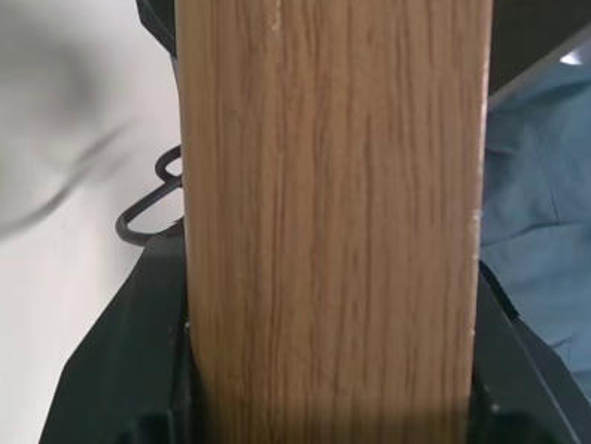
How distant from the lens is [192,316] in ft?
0.21

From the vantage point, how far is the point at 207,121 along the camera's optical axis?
6.1 centimetres

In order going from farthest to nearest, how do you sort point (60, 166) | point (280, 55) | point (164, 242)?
point (60, 166)
point (164, 242)
point (280, 55)

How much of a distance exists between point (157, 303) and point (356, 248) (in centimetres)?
2.6

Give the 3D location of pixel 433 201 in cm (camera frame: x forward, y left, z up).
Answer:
(6.2, -1.4, 0.2)

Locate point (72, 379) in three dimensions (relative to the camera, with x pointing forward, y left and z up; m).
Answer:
(0.062, 0.024, -0.017)

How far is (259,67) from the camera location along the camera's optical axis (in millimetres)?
59

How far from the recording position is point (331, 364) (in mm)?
63

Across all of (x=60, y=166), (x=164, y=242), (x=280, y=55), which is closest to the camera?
(x=280, y=55)

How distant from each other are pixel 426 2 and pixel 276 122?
1.9 centimetres

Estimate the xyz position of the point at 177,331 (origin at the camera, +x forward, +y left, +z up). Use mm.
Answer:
(68, 14, -13)

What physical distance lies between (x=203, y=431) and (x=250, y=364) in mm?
11

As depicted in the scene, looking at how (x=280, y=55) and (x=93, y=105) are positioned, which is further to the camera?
(x=93, y=105)

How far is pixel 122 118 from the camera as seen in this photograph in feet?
0.97

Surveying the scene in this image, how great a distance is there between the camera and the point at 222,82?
60 millimetres

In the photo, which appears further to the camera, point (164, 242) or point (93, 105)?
point (93, 105)

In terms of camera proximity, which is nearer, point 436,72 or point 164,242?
point 436,72

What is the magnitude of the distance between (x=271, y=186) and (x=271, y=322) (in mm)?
14

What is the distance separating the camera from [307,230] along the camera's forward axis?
0.202ft

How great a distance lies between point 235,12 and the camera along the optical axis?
59mm

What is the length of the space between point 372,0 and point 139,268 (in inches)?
1.74

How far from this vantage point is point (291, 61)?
0.06 m
